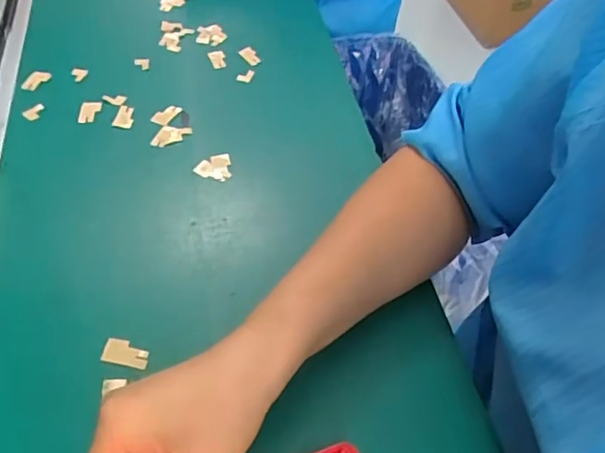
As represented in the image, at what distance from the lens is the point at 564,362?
0.268 m

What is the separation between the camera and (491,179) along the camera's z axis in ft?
1.147

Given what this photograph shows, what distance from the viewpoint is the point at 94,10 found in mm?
605

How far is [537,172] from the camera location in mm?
329

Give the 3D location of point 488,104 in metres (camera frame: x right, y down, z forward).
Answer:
(0.109, -0.072, 0.338)

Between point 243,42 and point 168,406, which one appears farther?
point 243,42

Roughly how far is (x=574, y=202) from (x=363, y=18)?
0.805 metres

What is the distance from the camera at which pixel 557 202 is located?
26.7cm

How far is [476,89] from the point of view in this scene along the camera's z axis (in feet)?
1.167

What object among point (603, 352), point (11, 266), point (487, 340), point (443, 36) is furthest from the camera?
point (443, 36)

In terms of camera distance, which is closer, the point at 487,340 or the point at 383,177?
the point at 383,177

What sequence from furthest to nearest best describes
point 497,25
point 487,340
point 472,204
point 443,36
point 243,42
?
point 443,36 > point 497,25 > point 243,42 > point 487,340 > point 472,204

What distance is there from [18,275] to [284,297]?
1.038 feet

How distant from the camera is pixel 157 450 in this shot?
260mm

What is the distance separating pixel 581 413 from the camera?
0.254 metres

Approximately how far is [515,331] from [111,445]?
205 millimetres

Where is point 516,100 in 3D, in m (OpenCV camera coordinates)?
(0.119, -0.070, 0.320)

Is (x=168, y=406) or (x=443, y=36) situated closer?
(x=168, y=406)

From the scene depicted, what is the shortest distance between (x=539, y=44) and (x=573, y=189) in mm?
99

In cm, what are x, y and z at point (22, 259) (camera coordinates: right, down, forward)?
(-25.1, 3.0, 51.8)

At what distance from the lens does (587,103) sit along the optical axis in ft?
0.806

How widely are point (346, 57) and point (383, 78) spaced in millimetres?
70

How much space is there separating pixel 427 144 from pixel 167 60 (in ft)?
0.967
